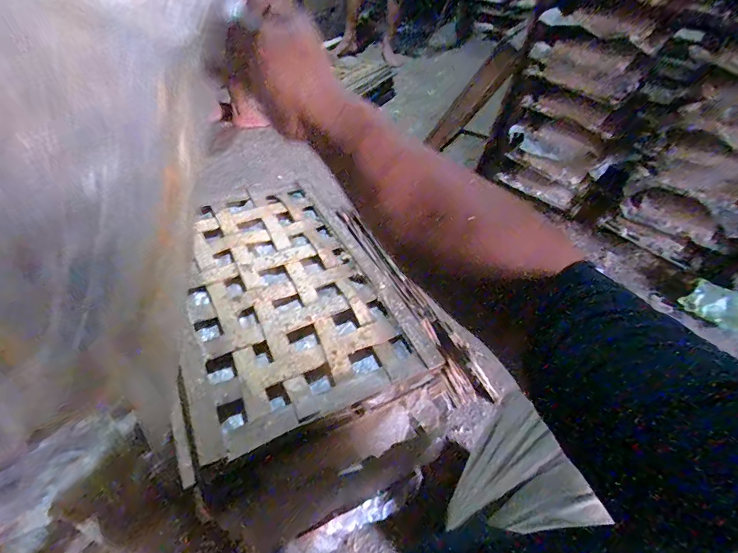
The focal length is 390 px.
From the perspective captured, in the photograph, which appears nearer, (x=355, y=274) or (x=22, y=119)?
(x=22, y=119)

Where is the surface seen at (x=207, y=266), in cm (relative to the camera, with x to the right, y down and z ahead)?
(-27.1, -1.7, 65.8)

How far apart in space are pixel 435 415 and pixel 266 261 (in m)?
0.37

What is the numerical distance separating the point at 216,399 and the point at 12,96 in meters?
0.35

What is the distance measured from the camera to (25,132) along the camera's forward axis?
1.151ft

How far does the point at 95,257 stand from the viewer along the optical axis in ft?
1.48

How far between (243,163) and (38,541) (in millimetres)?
803

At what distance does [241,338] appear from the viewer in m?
0.55

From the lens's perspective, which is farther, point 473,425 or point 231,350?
point 473,425

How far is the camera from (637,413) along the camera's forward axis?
0.955 ft

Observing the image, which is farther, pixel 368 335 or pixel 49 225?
pixel 368 335

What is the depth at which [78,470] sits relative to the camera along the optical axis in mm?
826

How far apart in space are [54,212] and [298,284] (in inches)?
12.94

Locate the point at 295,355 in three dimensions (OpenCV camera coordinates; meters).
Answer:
(-0.102, 0.111, 0.548)

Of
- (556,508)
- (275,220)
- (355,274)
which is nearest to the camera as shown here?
(556,508)

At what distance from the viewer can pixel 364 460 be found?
501 mm

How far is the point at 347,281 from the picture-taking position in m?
0.65

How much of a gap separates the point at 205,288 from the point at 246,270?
0.227 feet

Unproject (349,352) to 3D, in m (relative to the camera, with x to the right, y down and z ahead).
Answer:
(-0.028, 0.108, 0.556)

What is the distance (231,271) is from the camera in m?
0.64

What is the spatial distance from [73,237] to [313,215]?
1.372 feet

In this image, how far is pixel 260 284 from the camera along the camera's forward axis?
637 millimetres

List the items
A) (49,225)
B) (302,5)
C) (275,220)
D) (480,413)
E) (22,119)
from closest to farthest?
(302,5), (22,119), (49,225), (275,220), (480,413)
